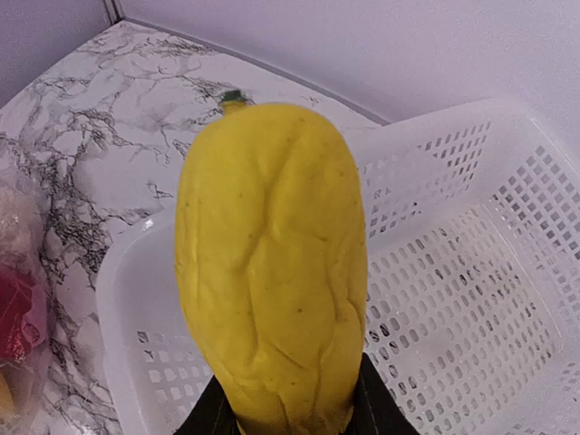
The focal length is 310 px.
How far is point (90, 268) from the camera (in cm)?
24.8
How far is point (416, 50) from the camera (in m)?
0.258
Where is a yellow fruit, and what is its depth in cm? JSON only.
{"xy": [270, 246], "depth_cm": 5.4}
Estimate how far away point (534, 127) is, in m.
0.198
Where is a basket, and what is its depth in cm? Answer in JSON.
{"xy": [472, 190], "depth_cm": 26.2}
